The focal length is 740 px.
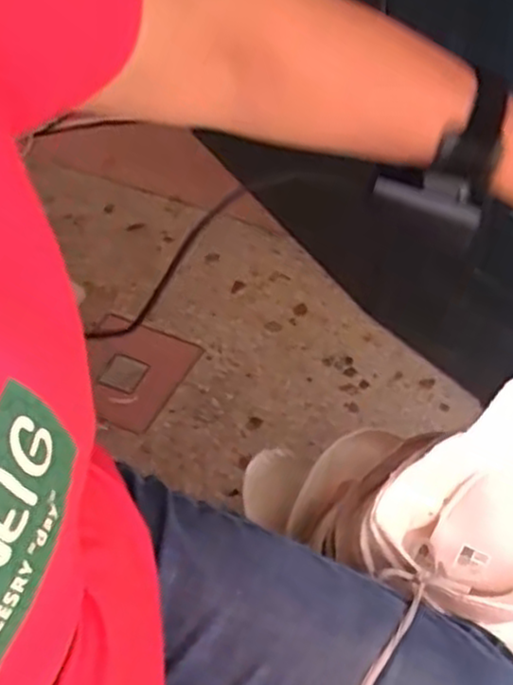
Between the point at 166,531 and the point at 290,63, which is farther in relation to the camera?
the point at 166,531

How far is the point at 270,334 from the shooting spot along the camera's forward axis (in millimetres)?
1203

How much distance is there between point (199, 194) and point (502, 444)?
0.997 m

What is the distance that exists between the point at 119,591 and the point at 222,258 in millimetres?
959

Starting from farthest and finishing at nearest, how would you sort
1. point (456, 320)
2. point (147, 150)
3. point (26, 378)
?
point (147, 150), point (456, 320), point (26, 378)

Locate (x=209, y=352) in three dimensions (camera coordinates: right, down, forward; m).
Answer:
(-0.074, 0.018, 1.196)

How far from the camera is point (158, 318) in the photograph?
124.2cm

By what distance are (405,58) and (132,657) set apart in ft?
1.147

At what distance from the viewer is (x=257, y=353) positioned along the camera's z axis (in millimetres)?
1188

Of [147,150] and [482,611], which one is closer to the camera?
[482,611]

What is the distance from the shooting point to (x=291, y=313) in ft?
4.031

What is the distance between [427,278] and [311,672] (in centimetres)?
66.1

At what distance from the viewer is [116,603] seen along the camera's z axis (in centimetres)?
39.1

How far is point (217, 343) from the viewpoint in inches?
47.36

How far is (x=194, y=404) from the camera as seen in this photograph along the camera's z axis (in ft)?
3.710

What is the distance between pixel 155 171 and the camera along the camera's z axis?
1.446m

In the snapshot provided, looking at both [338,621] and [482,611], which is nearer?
[338,621]

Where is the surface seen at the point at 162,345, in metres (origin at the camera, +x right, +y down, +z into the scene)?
(-0.151, 0.007, 1.219)

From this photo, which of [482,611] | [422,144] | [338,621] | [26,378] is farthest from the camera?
[482,611]

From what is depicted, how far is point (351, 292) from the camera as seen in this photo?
4.095 ft

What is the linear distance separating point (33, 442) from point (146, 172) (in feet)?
4.019

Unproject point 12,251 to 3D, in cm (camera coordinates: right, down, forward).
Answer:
(-8.3, -3.0, 26.5)

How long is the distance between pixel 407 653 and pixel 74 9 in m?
0.375
